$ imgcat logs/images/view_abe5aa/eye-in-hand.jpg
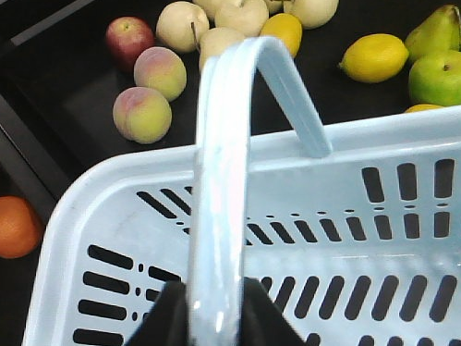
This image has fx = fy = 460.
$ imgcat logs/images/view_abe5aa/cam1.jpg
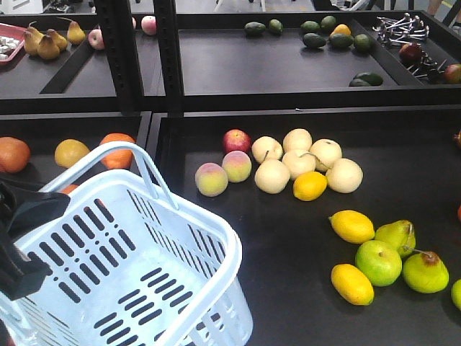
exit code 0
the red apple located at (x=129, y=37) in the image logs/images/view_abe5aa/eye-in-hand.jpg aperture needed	6.7 cm
